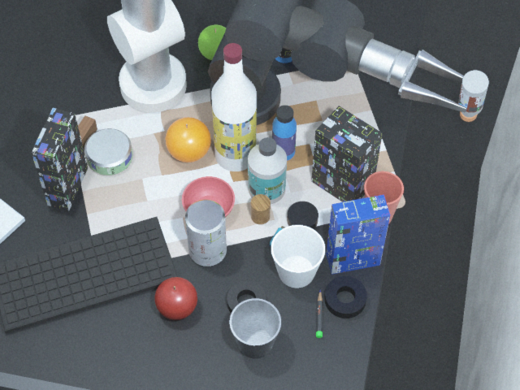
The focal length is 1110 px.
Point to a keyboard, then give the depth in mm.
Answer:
(83, 274), 1891 mm

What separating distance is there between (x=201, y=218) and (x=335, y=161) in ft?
0.84

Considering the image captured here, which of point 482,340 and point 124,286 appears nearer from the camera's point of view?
point 124,286

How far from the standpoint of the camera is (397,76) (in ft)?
6.19

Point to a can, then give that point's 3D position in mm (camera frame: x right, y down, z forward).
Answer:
(108,151), at (-273, -78, 2001)

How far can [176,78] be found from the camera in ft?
6.85

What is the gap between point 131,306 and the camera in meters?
1.88

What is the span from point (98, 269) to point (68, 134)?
235 millimetres

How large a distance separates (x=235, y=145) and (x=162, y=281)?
27.1 cm

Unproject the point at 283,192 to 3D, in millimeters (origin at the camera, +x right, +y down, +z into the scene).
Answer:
(43, -5, 1984)

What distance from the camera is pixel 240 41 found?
6.139 ft

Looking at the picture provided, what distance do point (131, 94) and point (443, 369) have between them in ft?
3.55

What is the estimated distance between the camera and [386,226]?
1805mm

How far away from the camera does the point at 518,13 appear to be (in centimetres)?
323.7

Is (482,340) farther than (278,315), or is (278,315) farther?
(482,340)

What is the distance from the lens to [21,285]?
1883mm

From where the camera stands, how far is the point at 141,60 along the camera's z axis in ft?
6.54

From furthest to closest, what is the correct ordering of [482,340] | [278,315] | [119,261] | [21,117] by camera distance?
[482,340]
[21,117]
[119,261]
[278,315]

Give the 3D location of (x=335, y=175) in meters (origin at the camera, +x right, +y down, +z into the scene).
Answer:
(0.132, -0.035, 1.933)
